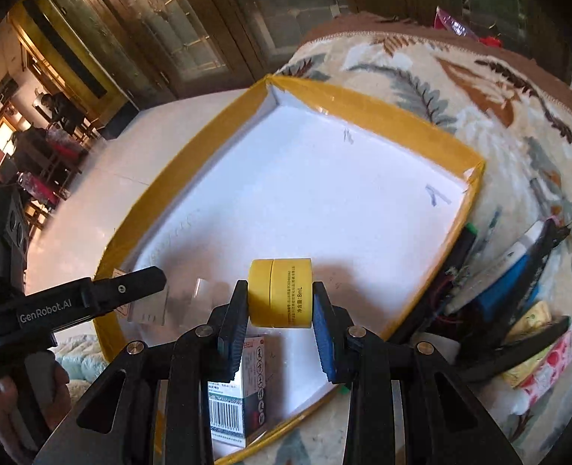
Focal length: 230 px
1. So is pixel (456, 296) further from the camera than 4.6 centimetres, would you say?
Yes
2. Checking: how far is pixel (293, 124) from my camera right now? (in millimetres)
It's about 223 millimetres away.
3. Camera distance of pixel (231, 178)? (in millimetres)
Estimated at 219 millimetres.
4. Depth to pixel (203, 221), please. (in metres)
Approximately 0.210 metres.
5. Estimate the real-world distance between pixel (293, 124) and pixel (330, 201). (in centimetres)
They're about 10.3 centimetres apart.
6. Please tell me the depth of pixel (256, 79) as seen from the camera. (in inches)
Its depth is about 45.0 inches.
